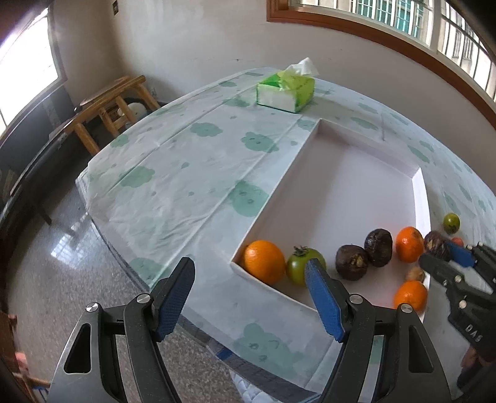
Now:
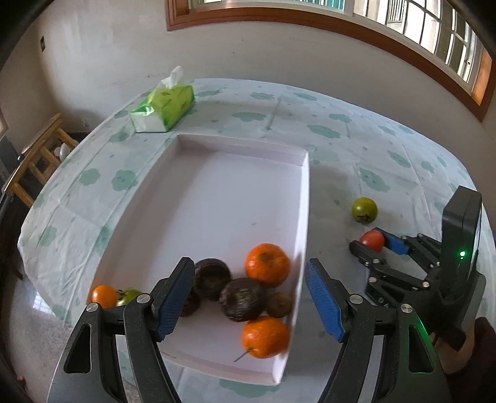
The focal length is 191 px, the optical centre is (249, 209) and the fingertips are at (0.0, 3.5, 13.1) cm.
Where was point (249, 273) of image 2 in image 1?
[401, 247]
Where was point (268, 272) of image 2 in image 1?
[418, 247]
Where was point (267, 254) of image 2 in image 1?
[416, 234]
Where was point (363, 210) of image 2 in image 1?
[452, 222]
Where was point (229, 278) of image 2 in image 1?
[391, 249]
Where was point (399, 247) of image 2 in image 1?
[466, 258]
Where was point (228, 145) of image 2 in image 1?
[364, 143]
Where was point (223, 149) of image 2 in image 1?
[358, 145]
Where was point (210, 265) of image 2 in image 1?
[386, 233]
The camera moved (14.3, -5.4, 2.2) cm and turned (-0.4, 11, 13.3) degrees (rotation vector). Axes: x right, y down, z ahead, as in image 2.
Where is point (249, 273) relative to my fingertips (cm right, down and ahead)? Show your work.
In image 1: (401, 247)
Lens distortion: too large to triangulate
Depth ≈ 16.4 cm
Right of the camera ≈ 0.0 cm
Down from the camera ≈ 5.7 cm
From the fingertips = (right, down, depth) - fingertips = (0.0, 5.7, 16.4) - (0.0, 3.5, 13.1) = (0.0, 2.2, 3.3) cm
Would the fingertips close on that exact spot? no
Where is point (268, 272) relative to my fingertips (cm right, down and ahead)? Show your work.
In image 1: (418, 247)
Lens distortion: too large to triangulate
Depth ≈ 15.8 cm
Right of the camera ≈ 1.6 cm
Down from the camera ≈ 5.4 cm
From the fingertips = (right, down, depth) - fingertips = (1.6, 5.4, 15.8) - (0.0, 3.5, 13.1) = (1.6, 1.9, 2.7) cm
Would the fingertips close on that exact spot? no
